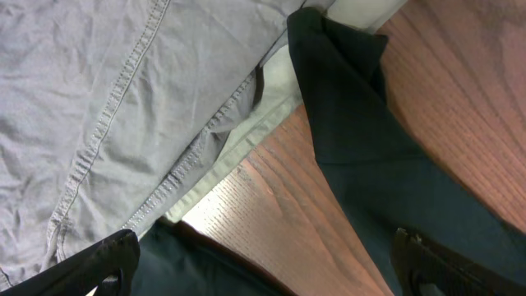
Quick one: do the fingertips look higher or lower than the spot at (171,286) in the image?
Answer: higher
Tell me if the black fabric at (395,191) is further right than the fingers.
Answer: yes
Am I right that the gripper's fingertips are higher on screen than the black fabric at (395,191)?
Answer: no
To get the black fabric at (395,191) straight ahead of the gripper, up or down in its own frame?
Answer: down
